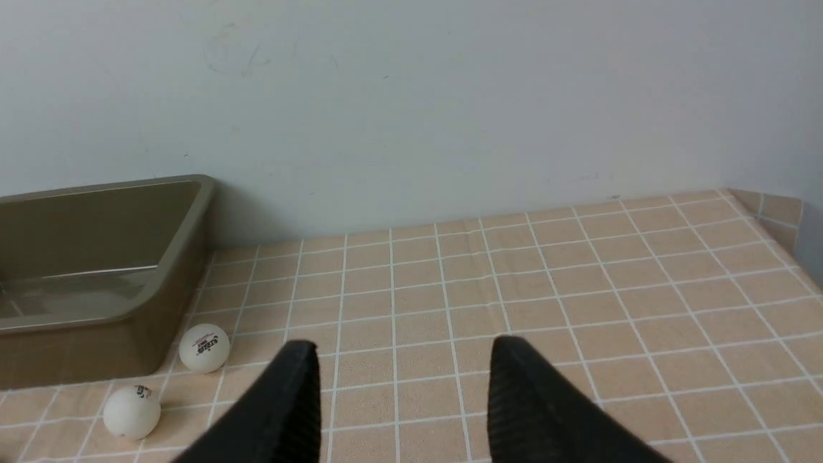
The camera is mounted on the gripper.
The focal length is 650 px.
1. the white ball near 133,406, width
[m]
Close to 0.040 metres.
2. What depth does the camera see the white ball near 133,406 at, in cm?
I'd say 47.2 centimetres.
